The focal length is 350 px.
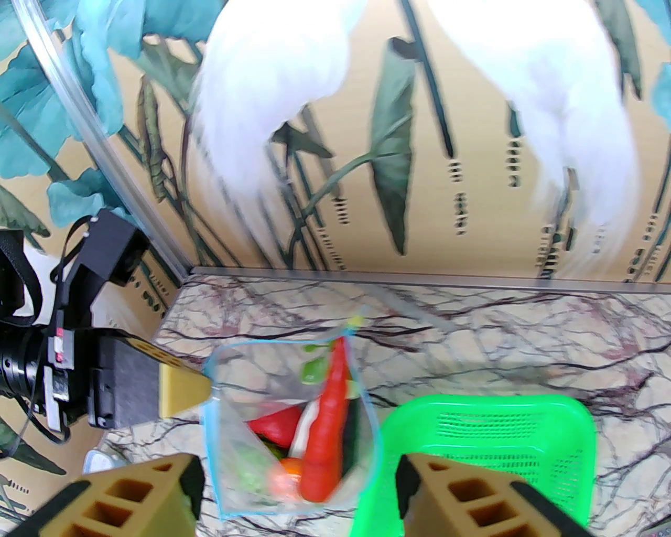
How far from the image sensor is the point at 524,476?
1.018ft

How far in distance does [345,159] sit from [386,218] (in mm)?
119

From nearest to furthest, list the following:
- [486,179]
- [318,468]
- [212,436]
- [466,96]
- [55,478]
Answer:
1. [212,436]
2. [318,468]
3. [466,96]
4. [486,179]
5. [55,478]

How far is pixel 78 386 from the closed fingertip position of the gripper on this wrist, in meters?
0.156

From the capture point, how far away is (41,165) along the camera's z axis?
0.483m

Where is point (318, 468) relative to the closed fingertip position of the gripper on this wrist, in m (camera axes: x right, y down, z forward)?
(0.012, 0.127, 0.190)

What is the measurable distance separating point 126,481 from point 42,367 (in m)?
0.158

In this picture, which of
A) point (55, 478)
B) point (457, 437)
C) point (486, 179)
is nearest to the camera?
point (457, 437)

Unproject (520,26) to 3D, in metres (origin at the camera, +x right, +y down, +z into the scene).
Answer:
(0.240, -0.270, 0.248)

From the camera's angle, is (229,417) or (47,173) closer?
(229,417)

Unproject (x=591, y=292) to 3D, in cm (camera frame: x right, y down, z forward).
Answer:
(50.1, 3.6, 44.5)

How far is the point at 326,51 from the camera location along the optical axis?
1.189 feet

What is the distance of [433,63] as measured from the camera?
33.1 cm

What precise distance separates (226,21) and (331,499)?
0.567 metres

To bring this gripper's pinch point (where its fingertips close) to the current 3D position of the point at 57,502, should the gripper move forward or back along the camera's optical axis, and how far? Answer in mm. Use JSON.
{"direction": "back", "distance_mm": 42}

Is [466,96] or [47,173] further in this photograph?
[47,173]

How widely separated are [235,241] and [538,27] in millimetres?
655

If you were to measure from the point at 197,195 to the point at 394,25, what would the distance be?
46.9cm

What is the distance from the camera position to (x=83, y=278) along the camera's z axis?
19.8cm

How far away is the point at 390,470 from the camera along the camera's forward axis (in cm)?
33.2

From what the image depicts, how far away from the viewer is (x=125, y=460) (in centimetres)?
50.5

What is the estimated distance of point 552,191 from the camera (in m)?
0.388

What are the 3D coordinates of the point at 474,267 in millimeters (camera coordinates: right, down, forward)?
(294, -7, 554)

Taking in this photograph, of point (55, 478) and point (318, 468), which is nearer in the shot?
point (318, 468)

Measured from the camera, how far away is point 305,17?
0.332 m

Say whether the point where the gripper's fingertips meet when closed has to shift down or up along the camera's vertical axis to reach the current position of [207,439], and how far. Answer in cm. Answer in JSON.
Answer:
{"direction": "down", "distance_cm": 6.6}

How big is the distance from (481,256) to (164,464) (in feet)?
1.855
